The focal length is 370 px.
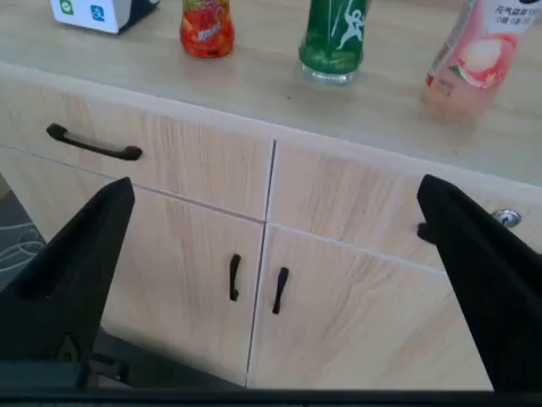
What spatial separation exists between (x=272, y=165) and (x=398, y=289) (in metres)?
0.265

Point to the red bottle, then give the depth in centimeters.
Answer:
(206,27), 40.4 centimeters

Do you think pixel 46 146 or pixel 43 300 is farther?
pixel 46 146

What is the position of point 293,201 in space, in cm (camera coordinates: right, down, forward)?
(2.4, -0.1, 42.7)

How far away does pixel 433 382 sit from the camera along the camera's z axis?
2.416 ft

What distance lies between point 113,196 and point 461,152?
33.9cm

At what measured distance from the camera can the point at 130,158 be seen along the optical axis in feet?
1.441

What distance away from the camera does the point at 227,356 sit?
0.979 m

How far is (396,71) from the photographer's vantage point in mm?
436

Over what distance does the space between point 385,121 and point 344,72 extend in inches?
2.72

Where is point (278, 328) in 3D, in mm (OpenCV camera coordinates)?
(13, 248, 738)

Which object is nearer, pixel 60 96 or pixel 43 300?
pixel 43 300

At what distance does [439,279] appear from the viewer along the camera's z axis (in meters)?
0.477

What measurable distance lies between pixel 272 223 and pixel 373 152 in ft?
0.546

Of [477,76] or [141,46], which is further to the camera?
[141,46]

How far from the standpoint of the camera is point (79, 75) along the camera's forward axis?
0.399 metres

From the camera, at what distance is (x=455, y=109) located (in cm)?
37.9

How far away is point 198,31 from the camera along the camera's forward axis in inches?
15.94
